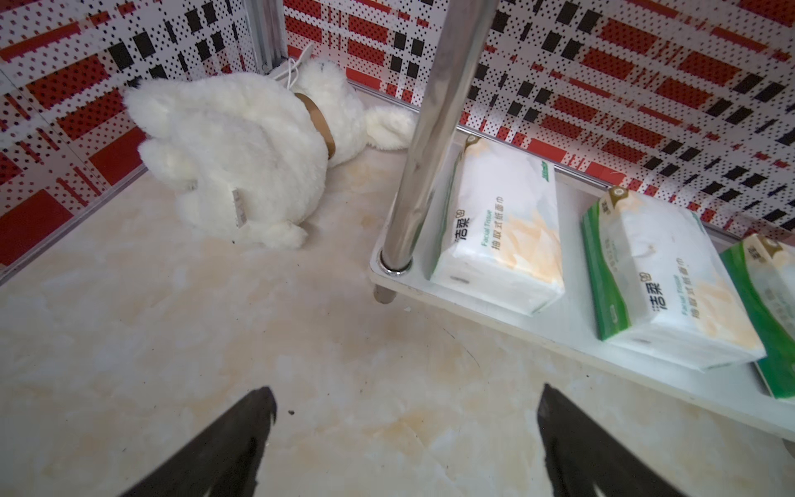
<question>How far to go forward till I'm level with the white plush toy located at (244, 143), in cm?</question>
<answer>approx. 16.5 cm</answer>
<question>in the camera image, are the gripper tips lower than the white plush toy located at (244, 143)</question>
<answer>yes</answer>
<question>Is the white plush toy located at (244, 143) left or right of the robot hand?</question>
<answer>left</answer>
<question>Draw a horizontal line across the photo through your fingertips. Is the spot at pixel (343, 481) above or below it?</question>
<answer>below</answer>
